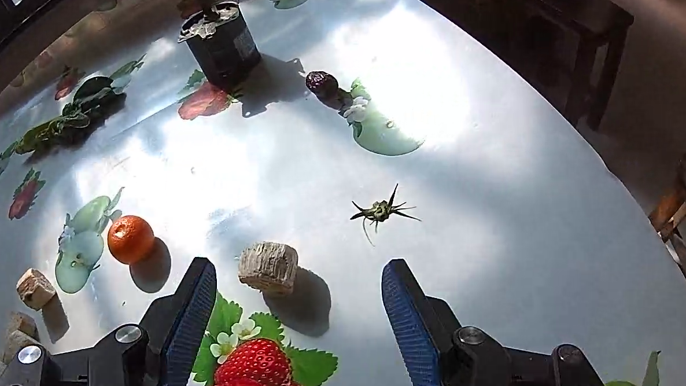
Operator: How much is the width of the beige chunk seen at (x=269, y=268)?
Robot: 2.9 centimetres
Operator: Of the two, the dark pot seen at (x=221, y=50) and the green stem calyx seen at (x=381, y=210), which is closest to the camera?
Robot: The green stem calyx
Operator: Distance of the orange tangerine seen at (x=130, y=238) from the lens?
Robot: 20.6 centimetres
